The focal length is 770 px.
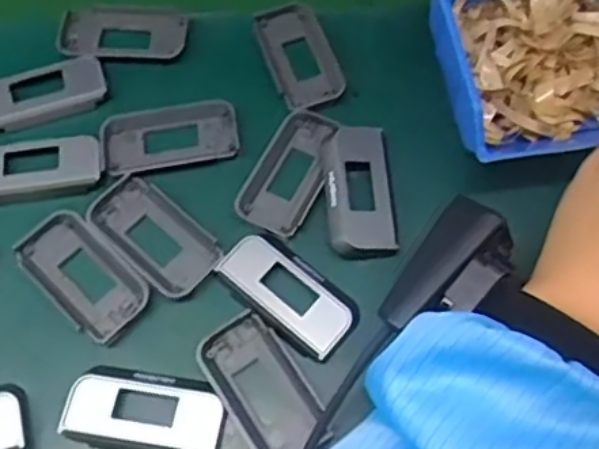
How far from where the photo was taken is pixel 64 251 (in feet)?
1.391

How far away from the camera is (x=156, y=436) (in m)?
0.377

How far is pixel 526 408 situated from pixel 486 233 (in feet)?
0.265

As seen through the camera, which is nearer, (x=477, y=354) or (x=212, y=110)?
(x=477, y=354)

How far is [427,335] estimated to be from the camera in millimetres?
303

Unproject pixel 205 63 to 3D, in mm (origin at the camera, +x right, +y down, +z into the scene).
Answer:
(-56, -98, 469)

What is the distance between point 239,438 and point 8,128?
8.90 inches

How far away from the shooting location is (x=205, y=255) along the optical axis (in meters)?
0.416

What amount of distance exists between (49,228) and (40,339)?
61 mm

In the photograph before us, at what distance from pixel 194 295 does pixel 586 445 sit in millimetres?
212

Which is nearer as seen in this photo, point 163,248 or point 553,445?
point 553,445

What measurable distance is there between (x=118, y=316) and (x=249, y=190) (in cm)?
9.3

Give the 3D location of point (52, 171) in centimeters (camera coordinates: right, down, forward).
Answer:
(-13.5, -3.0, 44.1)

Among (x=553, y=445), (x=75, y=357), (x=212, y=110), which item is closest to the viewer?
(x=553, y=445)

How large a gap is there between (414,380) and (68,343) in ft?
0.620

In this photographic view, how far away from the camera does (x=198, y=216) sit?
424 mm

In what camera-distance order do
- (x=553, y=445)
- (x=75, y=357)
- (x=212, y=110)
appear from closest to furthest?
(x=553, y=445)
(x=75, y=357)
(x=212, y=110)

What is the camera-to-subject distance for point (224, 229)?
0.419 meters

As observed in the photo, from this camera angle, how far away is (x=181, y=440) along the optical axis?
1.229 ft

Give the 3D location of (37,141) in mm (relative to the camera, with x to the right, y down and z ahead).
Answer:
(-146, -47, 449)

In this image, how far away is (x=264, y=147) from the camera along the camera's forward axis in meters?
0.435

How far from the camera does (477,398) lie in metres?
0.290

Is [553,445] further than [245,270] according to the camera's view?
No
